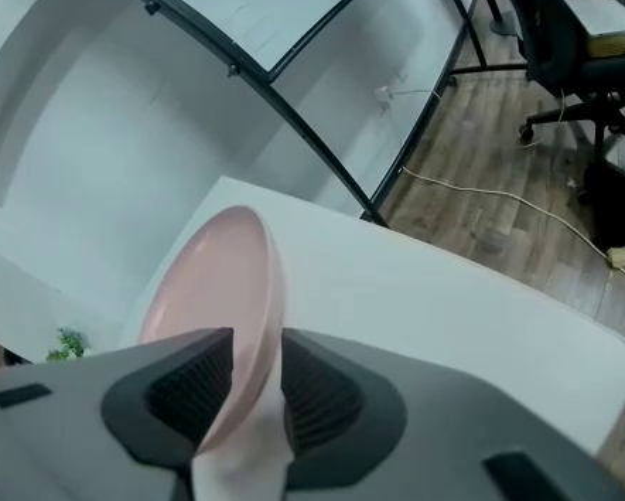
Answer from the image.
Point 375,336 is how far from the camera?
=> 10.8 cm
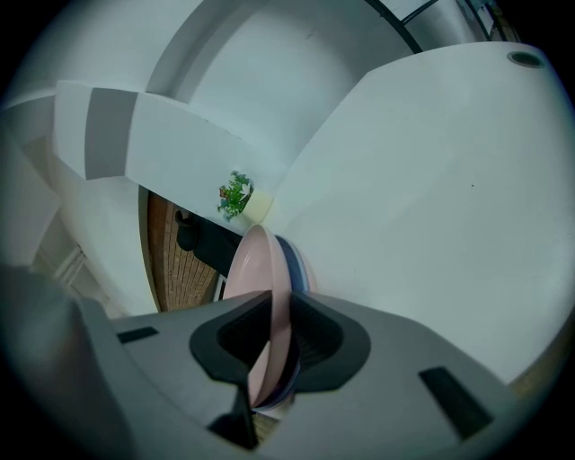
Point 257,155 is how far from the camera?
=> 47.4 cm
